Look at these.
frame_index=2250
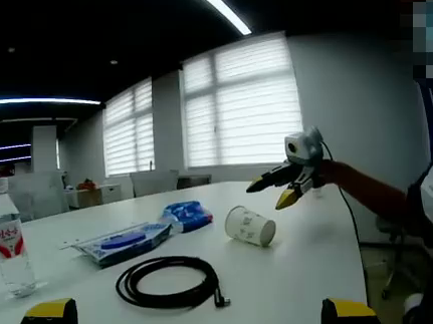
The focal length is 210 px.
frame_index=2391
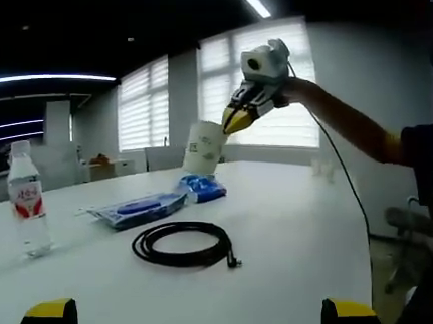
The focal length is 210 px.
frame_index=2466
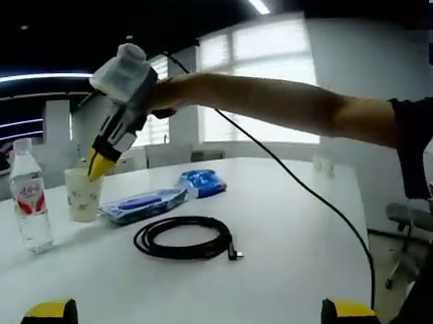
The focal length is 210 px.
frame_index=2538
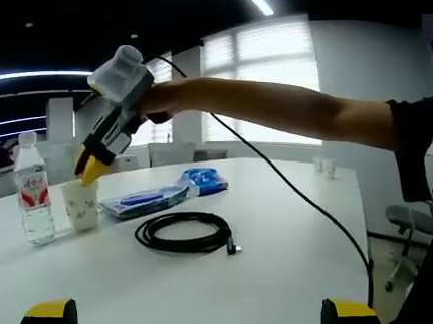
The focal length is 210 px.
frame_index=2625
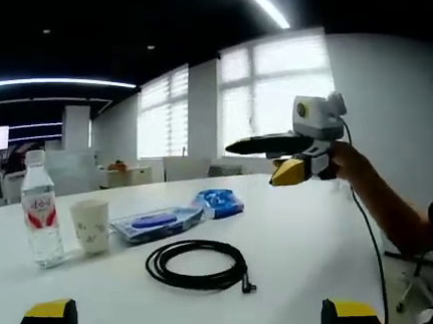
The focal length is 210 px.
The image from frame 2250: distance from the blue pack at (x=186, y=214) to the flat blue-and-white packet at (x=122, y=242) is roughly 198 millimetres
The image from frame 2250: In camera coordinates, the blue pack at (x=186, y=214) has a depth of 530 millimetres.
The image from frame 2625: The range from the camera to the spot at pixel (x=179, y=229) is 409 millimetres.
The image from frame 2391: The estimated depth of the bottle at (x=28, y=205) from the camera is 207 millimetres.
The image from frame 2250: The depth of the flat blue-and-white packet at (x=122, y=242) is 363 millimetres.
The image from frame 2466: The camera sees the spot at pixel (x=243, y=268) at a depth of 213 millimetres.
